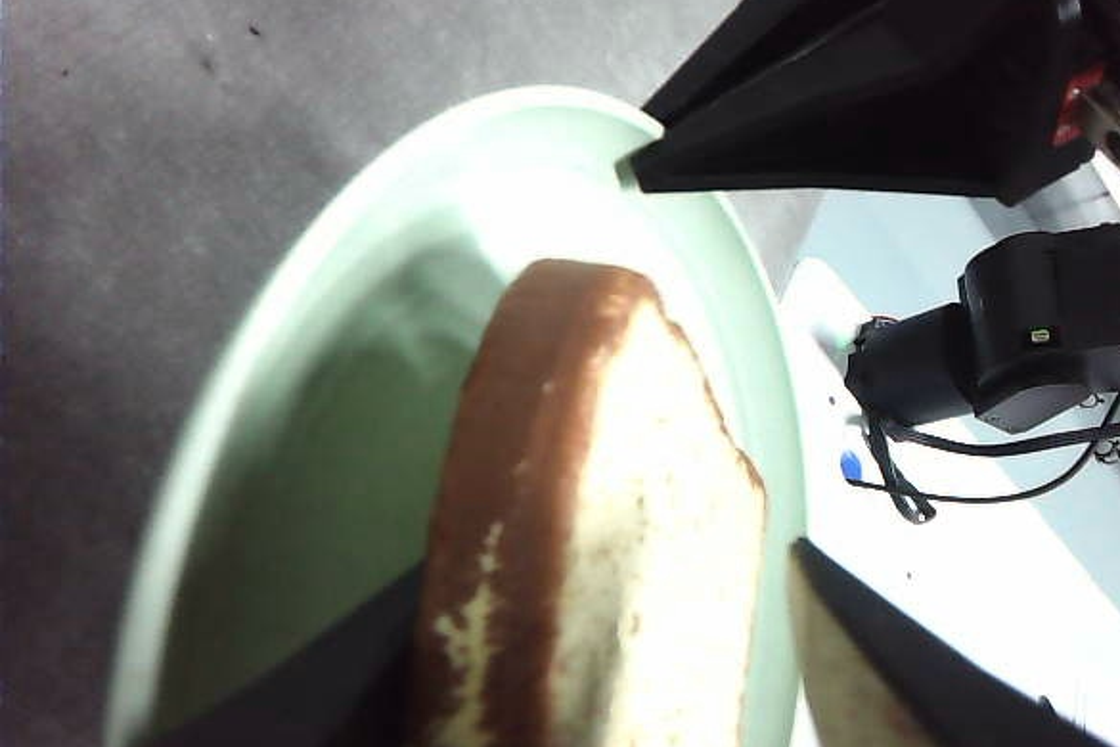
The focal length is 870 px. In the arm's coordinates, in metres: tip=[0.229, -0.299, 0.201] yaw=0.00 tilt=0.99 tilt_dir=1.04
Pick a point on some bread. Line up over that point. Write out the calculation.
Bread: pixel (594, 546)
Spot straight below the gripper: (633, 566)
Gap right in the image ≈ -0.023 m
Gap up in the image ≈ -0.004 m
Image right, in the arm's axes = (cos(yaw), sin(yaw)) = (cos(0.00), sin(0.00)) = (1.000, 0.000)
Image up, in the arm's axes = (-sin(yaw), cos(yaw)) = (0.000, 1.000)
Move = gap right × image right + gap up × image up = -0.023 × (1.000, 0.000) + (-0.004) × (0.000, 1.000) = (-0.023, -0.004) m
Target = tip + move = (0.229, -0.299) + (-0.023, -0.004) = (0.206, -0.303) m
Distance to move = √((-0.023)² + (-0.004)²) = 0.023 m
Lined up already (within 0.02 m)? 0.023 ≥ 0.02, so no
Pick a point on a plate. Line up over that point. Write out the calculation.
Plate: pixel (362, 412)
Spot straight below the gripper: (633, 566)
Gap right in the image ≈ -0.032 m
Gap up in the image ≈ 0.025 m
Image right, in the arm's axes = (cos(yaw), sin(yaw)) = (cos(0.00), sin(0.00)) = (1.000, 0.000)
Image up, in the arm's axes = (-sin(yaw), cos(yaw)) = (0.000, 1.000)
Move = gap right × image right + gap up × image up = -0.032 × (1.000, 0.000) + 0.025 × (0.000, 1.000) = (-0.032, 0.025) m
Target = tip + move = (0.229, -0.299) + (-0.032, 0.025) = (0.197, -0.274) m
Distance to move = √((-0.032)² + 0.025²) = 0.041 m
Lined up already (within 0.02 m)? 0.041 ≥ 0.02, so no
